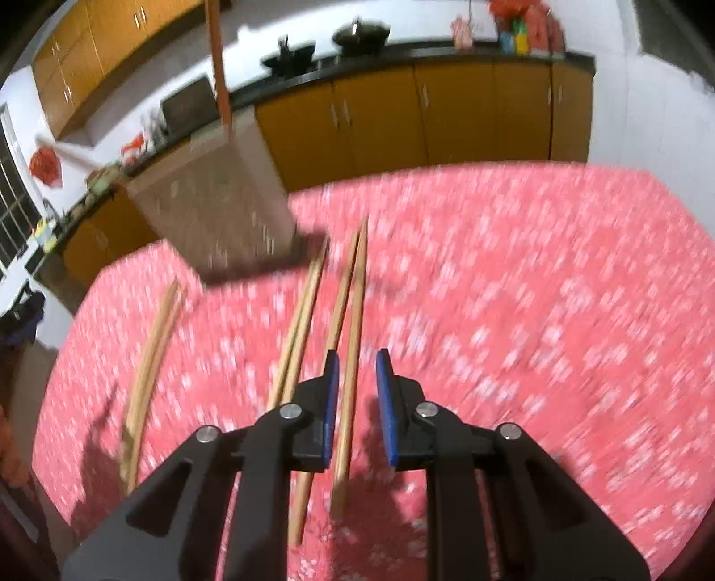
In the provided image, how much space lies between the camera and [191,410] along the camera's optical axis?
180mm

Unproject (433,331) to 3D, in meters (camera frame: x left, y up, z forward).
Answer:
(-0.053, -0.028, 0.184)

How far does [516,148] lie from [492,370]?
1565mm

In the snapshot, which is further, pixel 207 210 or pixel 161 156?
pixel 161 156

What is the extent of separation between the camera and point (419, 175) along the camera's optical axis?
330 mm

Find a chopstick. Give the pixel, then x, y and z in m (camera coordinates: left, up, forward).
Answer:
(354, 340), at (0.002, -0.035, 0.194)

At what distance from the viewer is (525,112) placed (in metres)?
1.02

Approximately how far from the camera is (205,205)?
199 mm

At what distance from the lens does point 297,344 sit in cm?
19.9

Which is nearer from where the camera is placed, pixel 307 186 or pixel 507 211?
pixel 507 211

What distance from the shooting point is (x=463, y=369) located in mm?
160

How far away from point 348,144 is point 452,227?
1152 mm

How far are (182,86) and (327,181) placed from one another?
132.6 centimetres

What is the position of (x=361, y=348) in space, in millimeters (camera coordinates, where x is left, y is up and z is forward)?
(-3, -40, 188)

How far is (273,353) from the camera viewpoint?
20.2 centimetres

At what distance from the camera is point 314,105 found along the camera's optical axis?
3.389 ft

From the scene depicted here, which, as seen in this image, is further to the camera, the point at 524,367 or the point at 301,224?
the point at 301,224

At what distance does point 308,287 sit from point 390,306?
0.251 ft
